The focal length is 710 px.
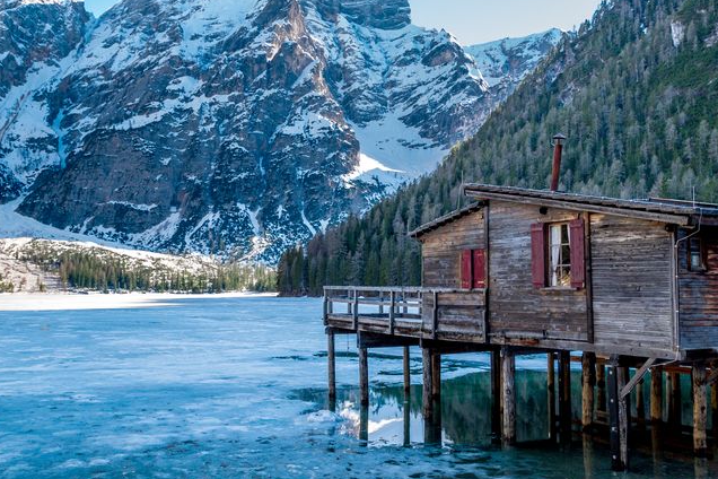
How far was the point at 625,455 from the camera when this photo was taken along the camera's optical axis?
2111cm

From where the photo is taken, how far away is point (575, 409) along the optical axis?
3412cm

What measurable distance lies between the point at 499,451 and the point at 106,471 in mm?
12693

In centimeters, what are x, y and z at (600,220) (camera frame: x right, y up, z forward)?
(711, 54, 2113)

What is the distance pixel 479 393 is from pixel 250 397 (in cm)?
1194

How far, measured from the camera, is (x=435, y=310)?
26909 mm

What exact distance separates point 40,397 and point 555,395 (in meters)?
25.9

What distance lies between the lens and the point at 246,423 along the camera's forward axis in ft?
95.9

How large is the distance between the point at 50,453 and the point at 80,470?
10.1 feet

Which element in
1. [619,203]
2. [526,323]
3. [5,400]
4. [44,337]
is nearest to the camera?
[619,203]

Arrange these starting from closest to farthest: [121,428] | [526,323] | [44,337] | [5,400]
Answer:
1. [526,323]
2. [121,428]
3. [5,400]
4. [44,337]

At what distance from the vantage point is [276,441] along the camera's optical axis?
25.8 metres

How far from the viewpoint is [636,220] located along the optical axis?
2007 centimetres

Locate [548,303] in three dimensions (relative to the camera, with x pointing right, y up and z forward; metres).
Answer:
(5.96, -2.02, 22.58)

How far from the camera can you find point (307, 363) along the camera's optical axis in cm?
5139

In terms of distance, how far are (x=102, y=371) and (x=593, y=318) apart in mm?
35787

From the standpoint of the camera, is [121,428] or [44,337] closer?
[121,428]

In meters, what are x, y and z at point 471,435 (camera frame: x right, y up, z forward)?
(4.27, -7.46, 27.20)

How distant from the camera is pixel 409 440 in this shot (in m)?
26.3

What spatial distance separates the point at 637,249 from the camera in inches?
792

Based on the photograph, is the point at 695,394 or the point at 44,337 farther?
the point at 44,337

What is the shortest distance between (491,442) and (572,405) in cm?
1124

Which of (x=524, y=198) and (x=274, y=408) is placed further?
(x=274, y=408)
